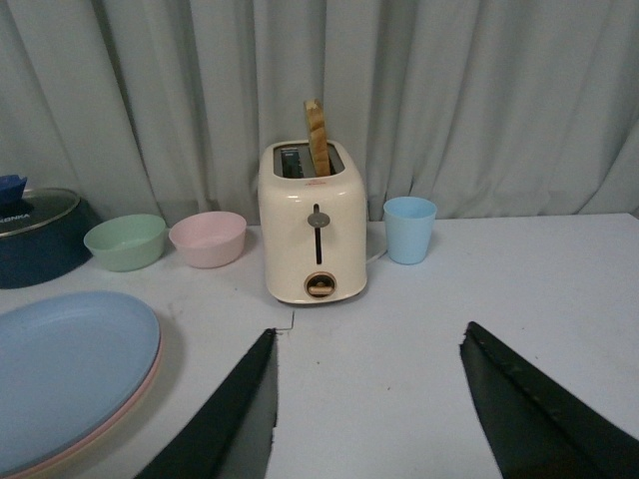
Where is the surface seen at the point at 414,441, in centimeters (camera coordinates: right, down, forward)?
(8.3, 17.3, 34.7)

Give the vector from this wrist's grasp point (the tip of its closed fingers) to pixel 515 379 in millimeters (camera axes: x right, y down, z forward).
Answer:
(30, 4, -24)

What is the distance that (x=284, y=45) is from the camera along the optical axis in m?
0.540

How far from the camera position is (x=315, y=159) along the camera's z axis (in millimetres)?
500

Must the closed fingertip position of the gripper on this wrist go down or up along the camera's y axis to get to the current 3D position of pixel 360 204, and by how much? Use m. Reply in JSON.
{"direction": "up", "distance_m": 0.069}

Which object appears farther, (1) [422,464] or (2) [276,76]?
(2) [276,76]

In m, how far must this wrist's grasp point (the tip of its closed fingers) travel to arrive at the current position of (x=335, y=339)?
0.369

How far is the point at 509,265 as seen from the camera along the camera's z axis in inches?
23.15

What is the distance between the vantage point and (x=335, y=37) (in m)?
0.526

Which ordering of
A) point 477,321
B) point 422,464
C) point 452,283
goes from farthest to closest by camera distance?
1. point 452,283
2. point 477,321
3. point 422,464

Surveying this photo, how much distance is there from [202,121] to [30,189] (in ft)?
1.045

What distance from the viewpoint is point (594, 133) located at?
62.3cm

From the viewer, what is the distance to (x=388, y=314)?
1.624 ft

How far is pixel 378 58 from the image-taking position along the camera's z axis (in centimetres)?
55.7

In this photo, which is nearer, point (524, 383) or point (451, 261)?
point (524, 383)

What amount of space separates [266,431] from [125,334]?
17.21 inches

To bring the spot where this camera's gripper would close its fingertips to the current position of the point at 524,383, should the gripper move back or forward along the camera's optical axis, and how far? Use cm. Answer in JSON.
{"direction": "back", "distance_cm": 2.6}

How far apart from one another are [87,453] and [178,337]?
15.1 centimetres

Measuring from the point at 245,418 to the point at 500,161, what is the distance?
0.668m

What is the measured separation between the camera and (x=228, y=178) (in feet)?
2.109

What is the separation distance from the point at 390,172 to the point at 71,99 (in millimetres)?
490

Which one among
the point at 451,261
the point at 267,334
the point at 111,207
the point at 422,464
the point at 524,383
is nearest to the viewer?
the point at 524,383

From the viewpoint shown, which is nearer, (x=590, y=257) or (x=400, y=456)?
(x=400, y=456)

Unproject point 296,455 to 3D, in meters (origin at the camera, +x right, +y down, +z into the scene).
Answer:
(-0.020, 0.181, 0.338)

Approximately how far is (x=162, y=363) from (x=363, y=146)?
0.409 meters

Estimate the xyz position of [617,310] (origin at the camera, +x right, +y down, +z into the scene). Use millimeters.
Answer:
(376, 84, 497)

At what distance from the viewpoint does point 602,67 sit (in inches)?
22.37
